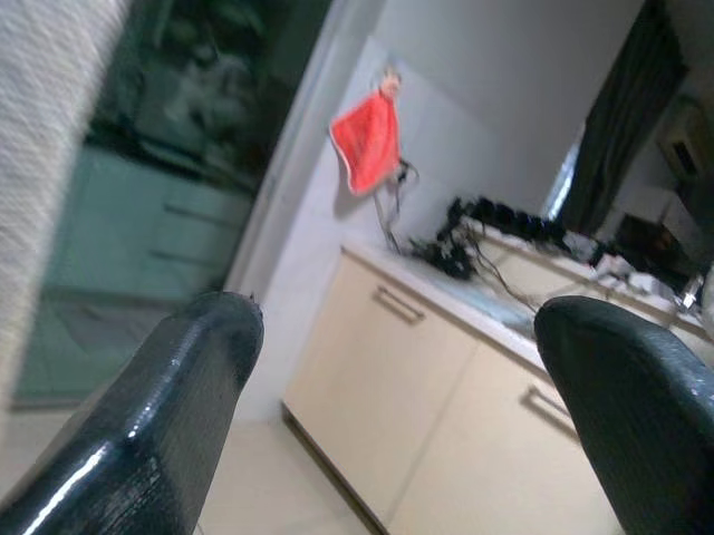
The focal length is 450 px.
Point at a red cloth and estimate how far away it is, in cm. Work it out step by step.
Pixel: (365, 136)
Edge pixels: (358, 106), (384, 180)
Apparent size = sqrt((384 - 358)^2 + (180 - 106)^2) = 78 px
True size ≈ 20.8 cm
Distance from the camera = focal length * true size / apparent size = 450 * 20.8 / 78 = 120.0 cm
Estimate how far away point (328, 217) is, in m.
1.295
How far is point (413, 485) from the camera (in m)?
1.114
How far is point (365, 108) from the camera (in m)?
1.169
